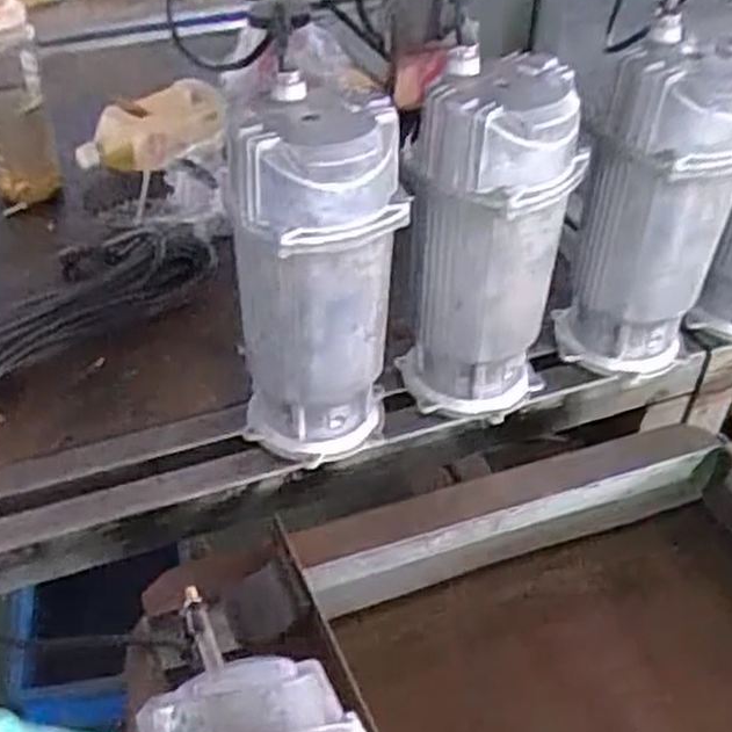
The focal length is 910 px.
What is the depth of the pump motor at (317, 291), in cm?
76.2
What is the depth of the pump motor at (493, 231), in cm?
79.5
